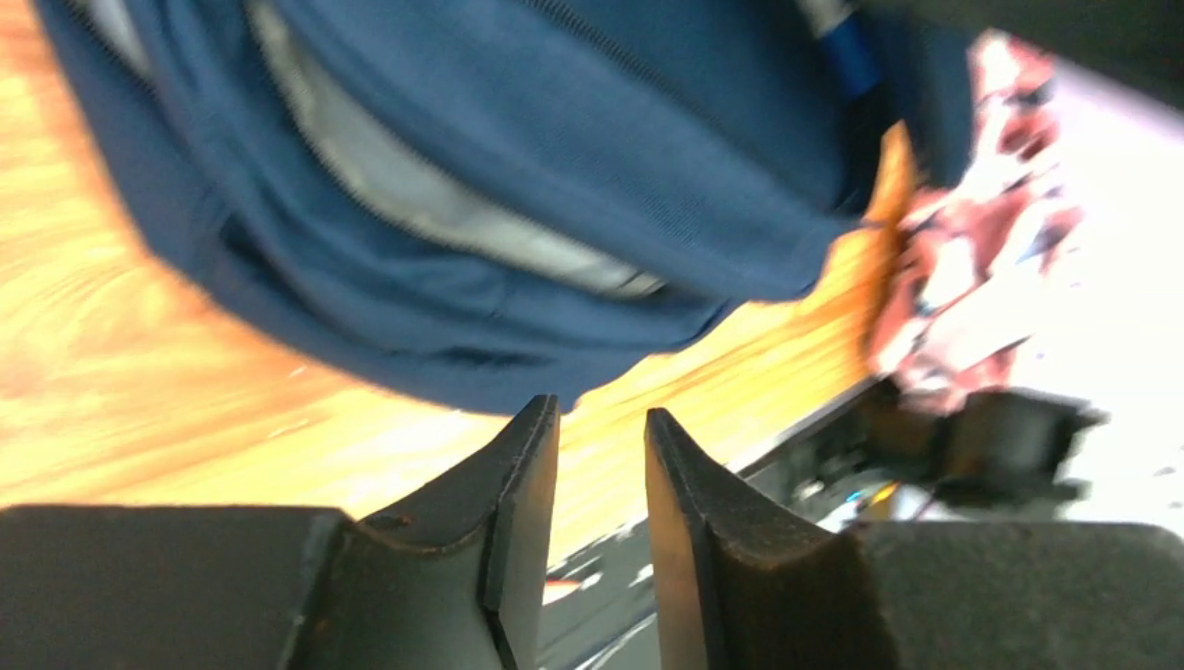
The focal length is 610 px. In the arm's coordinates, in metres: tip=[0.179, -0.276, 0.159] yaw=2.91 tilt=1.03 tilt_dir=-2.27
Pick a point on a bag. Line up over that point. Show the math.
Bag: at (482, 189)
Going straight down, the gripper lands at: (457, 390)
Gap right in the image ≈ -0.022 m (measured parallel to the ground, though from here the point appears right of the landing spot)
Gap up in the image ≈ 0.058 m
Image right, in the arm's axes = (cos(yaw), sin(yaw)) = (cos(2.91), sin(2.91)) = (-0.973, 0.230)
Image up, in the arm's axes = (-sin(yaw), cos(yaw)) = (-0.230, -0.973)
Move = gap right × image right + gap up × image up = -0.022 × (-0.973, 0.230) + 0.058 × (-0.230, -0.973) = (0.008, -0.061) m
New position = tip + move = (0.179, -0.276) + (0.008, -0.061) = (0.187, -0.337) m
Length of the move = √(0.008² + (-0.061)²) = 0.062 m
Lined up before moving (within 0.02 m)? 0.062 ≥ 0.02, so no
